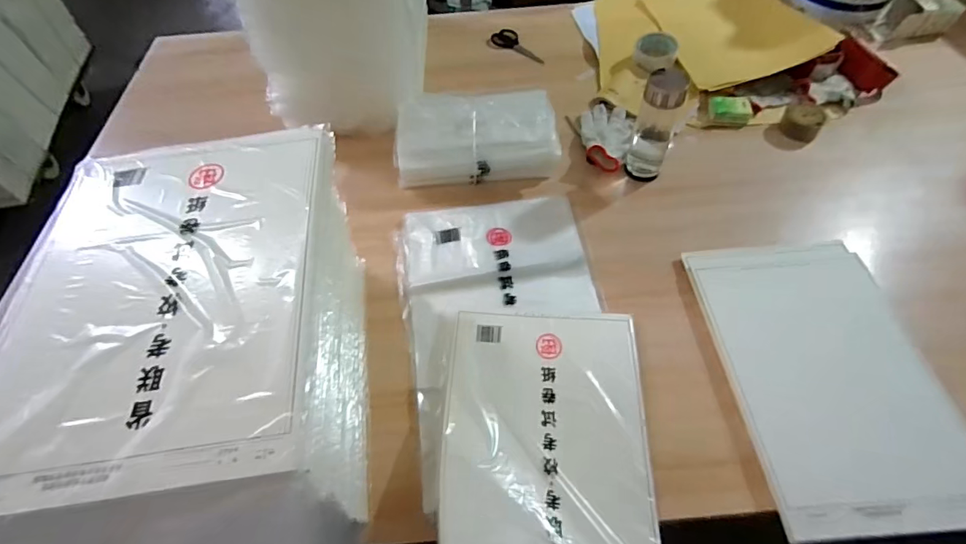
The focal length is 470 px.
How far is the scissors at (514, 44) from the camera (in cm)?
113.5
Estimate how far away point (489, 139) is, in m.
0.830
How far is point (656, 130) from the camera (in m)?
0.784
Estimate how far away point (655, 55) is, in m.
1.015
